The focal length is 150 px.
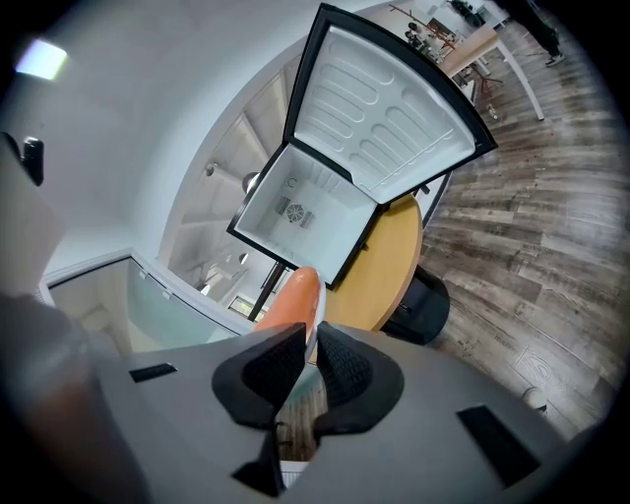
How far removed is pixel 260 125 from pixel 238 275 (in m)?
4.103

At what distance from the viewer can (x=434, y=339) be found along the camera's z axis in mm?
658

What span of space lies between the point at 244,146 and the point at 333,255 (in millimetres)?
4012

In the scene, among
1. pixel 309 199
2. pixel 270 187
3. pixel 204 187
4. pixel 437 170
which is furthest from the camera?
pixel 204 187

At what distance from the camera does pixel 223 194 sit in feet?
11.391

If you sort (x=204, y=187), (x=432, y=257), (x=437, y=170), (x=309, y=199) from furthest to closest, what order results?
(x=204, y=187)
(x=432, y=257)
(x=309, y=199)
(x=437, y=170)

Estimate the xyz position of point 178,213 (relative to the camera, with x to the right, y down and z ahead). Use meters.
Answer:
(-1.393, -0.380, 1.201)

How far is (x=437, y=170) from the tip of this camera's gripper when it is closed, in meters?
0.417

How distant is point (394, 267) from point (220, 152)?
3.733m

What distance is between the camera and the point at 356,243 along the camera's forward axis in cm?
55.8

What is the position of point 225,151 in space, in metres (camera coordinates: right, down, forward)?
(-1.934, -2.181, 2.648)

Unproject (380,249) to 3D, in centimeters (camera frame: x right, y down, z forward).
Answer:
(22.3, -0.1, 47.2)

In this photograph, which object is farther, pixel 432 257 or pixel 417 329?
pixel 432 257

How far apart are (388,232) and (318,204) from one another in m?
0.377

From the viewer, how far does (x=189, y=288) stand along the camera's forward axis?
1.127m

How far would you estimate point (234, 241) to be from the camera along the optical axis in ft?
12.843

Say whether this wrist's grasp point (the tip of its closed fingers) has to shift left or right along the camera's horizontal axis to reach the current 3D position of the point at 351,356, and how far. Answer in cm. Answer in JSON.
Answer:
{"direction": "right", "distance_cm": 2.7}

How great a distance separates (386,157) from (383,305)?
15.87 inches

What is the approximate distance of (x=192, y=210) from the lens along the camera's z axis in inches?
108.05

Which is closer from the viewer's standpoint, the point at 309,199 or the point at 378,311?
the point at 378,311

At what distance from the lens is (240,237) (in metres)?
0.492

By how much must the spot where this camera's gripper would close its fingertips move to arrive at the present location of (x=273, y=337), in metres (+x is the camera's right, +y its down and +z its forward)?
(-0.017, -0.002, -0.028)

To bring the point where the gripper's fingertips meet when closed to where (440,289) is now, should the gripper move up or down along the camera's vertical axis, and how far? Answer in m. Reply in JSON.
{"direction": "down", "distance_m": 0.212}

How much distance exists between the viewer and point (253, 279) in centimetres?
411.8

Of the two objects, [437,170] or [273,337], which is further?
[437,170]

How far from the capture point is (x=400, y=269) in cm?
35.3

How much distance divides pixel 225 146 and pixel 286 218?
10.689 ft
